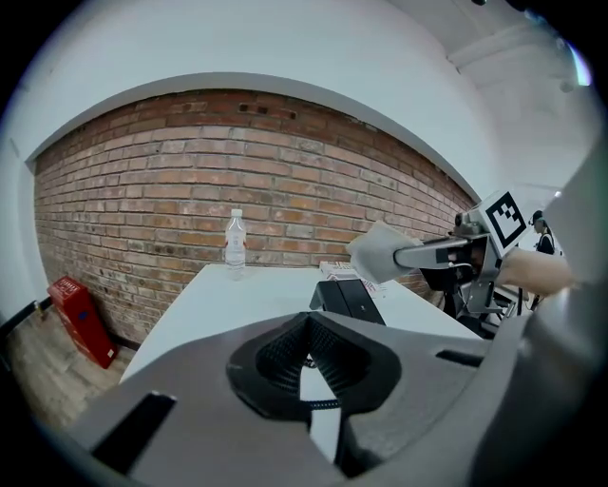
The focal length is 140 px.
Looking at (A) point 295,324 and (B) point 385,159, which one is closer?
(A) point 295,324

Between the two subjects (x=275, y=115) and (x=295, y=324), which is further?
(x=275, y=115)

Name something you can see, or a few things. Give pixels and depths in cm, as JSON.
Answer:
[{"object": "cloth", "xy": [375, 252], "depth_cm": 21.5}, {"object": "phone", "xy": [353, 297], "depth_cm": 29.4}]

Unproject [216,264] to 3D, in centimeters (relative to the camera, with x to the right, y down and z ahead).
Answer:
(-35.9, 9.0, 51.9)

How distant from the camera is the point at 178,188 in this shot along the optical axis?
1.387ft

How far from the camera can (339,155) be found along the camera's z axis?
54.8 centimetres

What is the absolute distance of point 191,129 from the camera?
1.241 feet

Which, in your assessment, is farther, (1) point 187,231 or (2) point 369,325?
(1) point 187,231

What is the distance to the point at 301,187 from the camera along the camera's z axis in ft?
1.786

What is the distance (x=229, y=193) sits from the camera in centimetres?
48.2

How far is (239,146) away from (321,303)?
22.92 inches

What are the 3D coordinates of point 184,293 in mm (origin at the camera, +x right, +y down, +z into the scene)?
(-334, 141, 316)

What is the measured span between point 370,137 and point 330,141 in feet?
0.716

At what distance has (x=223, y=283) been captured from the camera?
40.7 centimetres

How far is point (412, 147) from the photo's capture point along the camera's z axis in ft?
1.893

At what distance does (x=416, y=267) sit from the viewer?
173mm

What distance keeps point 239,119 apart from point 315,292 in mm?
656

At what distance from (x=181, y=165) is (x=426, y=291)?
1.732m
